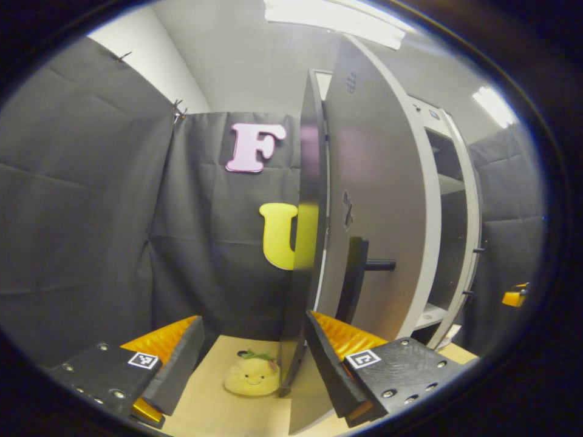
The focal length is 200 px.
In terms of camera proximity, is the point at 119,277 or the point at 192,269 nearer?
the point at 119,277

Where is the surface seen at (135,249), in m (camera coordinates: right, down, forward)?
(-0.659, 0.156, 0.624)

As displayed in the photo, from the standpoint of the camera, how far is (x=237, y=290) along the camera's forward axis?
83.4 centimetres

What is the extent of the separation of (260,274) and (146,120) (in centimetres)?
105.6

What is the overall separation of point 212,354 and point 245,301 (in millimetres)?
359

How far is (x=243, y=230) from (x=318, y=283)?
1.962 feet

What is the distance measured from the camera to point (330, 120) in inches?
15.97

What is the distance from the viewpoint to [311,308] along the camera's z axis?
0.356m

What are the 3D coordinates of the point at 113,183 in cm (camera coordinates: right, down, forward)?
(-67.4, -16.2, 50.0)

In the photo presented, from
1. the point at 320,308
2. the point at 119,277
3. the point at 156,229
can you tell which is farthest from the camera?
the point at 156,229

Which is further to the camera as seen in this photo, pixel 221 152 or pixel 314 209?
pixel 221 152

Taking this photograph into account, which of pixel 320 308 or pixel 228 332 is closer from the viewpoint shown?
pixel 320 308

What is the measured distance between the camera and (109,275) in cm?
45.7

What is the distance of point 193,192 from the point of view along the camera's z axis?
2.797ft

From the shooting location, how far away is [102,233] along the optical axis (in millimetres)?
450

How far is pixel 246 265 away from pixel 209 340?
54.1 centimetres

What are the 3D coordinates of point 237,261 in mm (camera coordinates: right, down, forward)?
(-247, 227, 851)

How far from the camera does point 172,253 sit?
2.523ft

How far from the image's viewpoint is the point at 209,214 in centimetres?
85.7

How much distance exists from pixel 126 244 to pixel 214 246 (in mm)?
408

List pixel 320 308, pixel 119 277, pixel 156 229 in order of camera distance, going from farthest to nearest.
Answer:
pixel 156 229 → pixel 119 277 → pixel 320 308

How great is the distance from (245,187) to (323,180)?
0.623 metres

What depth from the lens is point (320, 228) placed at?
0.372 meters
